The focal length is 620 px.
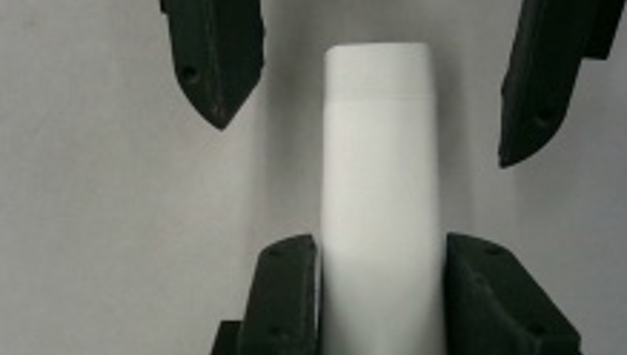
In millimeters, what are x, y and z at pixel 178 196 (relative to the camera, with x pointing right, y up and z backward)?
(-32, -5, -150)

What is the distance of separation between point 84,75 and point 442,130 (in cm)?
8.9

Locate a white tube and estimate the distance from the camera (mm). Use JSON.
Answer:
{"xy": [376, 227], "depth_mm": 86}

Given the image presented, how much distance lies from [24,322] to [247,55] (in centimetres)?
8.4

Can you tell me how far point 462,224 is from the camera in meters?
0.14

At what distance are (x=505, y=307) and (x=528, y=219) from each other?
7.5 centimetres

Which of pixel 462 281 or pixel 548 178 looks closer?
pixel 462 281

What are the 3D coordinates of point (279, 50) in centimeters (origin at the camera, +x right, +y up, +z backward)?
(-0.8, 3.0, -15.5)

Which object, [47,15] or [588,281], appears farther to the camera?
[47,15]

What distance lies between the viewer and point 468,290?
0.257 ft

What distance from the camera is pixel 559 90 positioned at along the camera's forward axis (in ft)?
0.33

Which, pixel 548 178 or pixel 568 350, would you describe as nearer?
pixel 568 350

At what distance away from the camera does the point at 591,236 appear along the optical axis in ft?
0.45

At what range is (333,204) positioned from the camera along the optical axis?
89 mm

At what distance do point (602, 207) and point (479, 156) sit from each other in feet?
0.10

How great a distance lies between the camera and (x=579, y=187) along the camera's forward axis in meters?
0.14

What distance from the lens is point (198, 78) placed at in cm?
11.7

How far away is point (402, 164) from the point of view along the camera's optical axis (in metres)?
0.09
